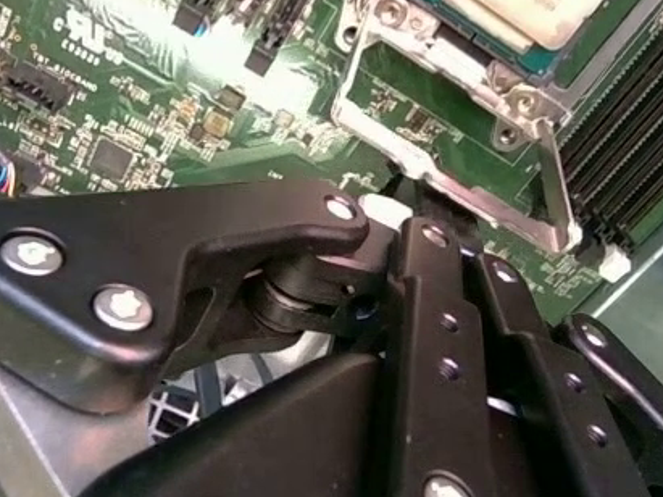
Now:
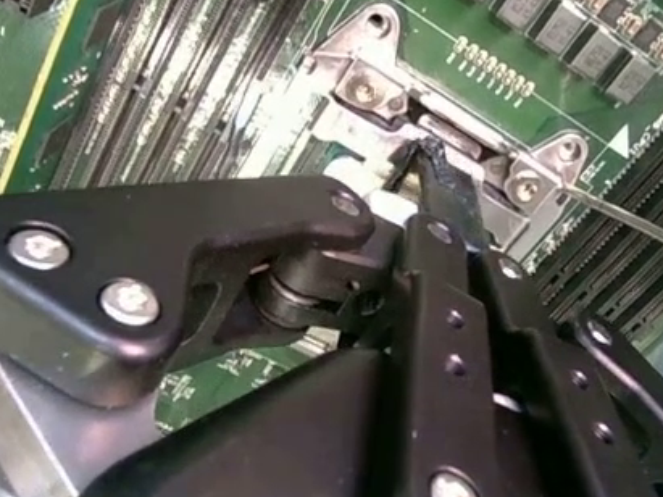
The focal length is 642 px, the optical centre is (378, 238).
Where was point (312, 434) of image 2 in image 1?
on the gripper
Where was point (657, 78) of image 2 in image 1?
out of view
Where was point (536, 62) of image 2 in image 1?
out of view
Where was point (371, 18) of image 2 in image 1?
out of view
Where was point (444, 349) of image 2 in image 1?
on the gripper
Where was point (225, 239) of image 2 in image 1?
on the gripper
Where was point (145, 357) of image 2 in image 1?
on the gripper
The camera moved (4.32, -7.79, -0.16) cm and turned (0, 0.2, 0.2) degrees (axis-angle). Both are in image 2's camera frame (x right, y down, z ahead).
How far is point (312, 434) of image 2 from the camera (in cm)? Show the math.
In image 1: it moves with the camera, so can't triangulate
Depth ≈ 7.4 cm
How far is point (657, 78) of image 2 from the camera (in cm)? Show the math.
In image 1: out of view, so can't triangulate
Depth ≈ 15.0 cm
